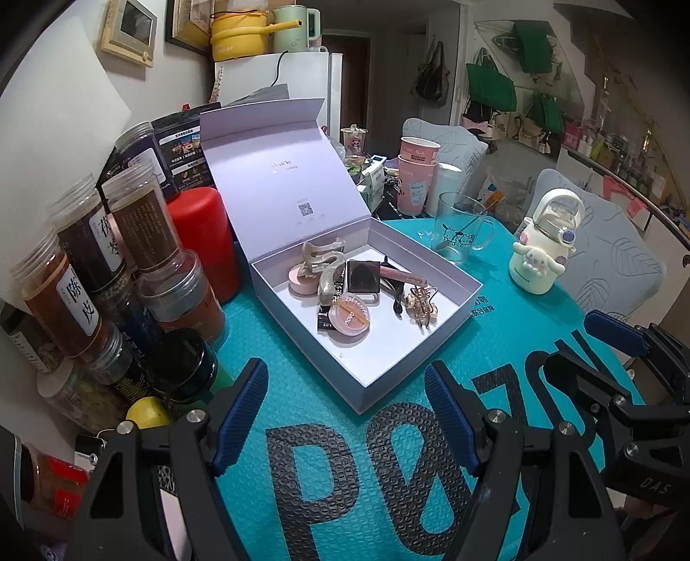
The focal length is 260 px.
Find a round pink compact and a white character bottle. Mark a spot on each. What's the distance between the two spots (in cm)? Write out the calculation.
Round pink compact: pixel (343, 320), depth ~ 30.9 cm
White character bottle: pixel (544, 248), depth ~ 33.0 cm
Offset across the image ~ 33.8 cm
Depth offset = 33.0 - 30.9 = 2.1 cm
Straight-line distance = sqrt(offset across the image**2 + depth offset**2) = sqrt(33.8**2 + 2.1**2) = 33.9 cm
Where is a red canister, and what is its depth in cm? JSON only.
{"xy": [197, 211], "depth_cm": 26.6}
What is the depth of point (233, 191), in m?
0.333
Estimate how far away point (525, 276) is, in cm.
37.6
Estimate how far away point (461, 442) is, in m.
0.070
